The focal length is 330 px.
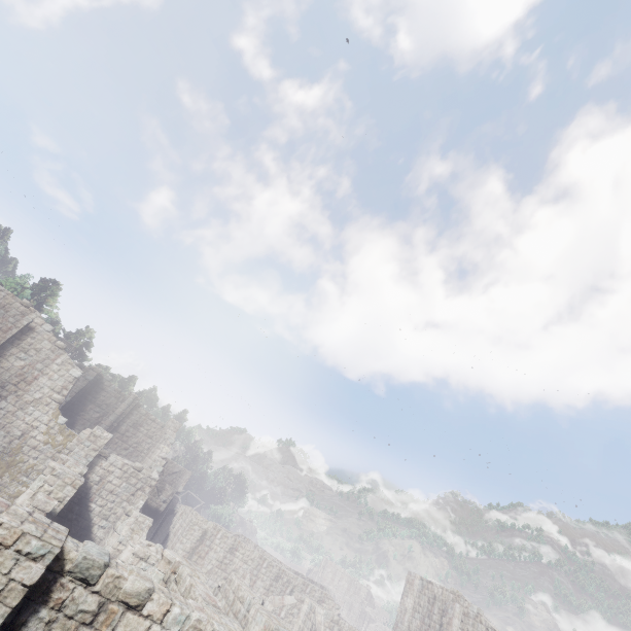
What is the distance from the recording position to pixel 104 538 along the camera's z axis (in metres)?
21.5

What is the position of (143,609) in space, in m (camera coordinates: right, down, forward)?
(-3.71, 6.36, 7.03)

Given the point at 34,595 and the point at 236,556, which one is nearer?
the point at 34,595

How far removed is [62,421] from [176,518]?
15.0 metres

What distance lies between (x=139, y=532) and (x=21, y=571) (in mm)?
16349

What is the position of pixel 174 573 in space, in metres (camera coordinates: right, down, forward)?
(-4.74, 8.68, 10.94)

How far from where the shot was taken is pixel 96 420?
1226 inches

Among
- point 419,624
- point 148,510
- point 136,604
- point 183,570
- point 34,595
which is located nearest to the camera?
point 34,595

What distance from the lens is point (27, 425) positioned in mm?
21598

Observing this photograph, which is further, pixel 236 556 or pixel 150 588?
pixel 236 556

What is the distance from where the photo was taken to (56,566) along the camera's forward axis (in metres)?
6.54

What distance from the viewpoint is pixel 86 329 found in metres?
73.3

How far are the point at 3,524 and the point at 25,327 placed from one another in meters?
22.4

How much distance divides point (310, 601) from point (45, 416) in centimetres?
2398

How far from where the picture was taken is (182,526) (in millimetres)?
28698

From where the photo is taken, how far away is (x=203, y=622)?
295 inches

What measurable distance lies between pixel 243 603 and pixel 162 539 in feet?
66.7

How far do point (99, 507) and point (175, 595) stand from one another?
64.3 feet

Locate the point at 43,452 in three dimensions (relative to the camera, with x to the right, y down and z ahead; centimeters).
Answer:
(-1801, 910, 2166)

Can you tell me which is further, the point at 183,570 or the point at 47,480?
the point at 47,480

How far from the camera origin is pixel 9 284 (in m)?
51.9

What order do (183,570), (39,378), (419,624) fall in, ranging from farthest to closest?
1. (419,624)
2. (39,378)
3. (183,570)

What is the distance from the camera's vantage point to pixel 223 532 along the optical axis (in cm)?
2799
